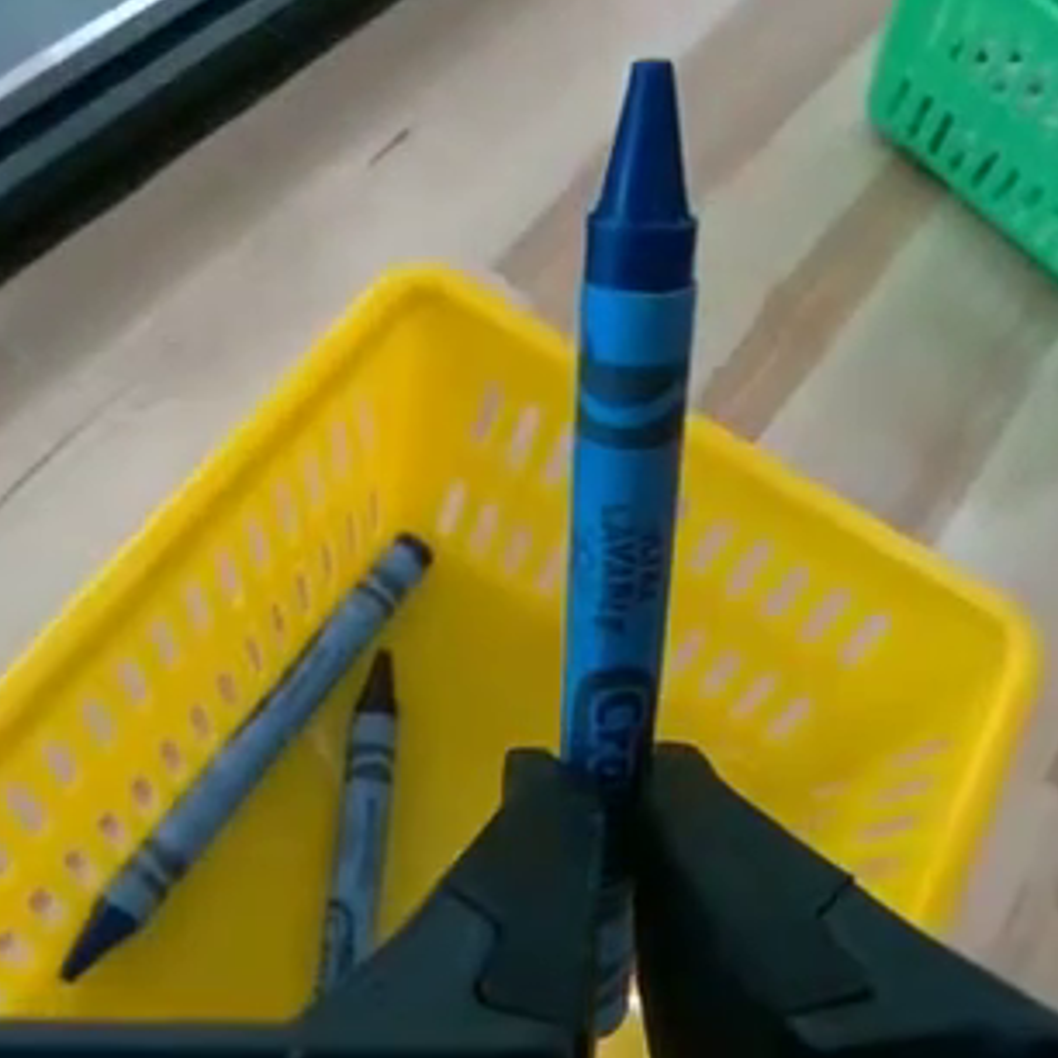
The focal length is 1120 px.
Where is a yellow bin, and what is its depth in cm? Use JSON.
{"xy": [855, 658], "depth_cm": 17.8}
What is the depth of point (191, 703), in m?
0.169
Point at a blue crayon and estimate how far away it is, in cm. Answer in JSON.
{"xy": [178, 841], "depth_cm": 17.3}
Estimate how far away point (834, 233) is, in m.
0.275
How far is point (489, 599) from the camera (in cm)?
20.8
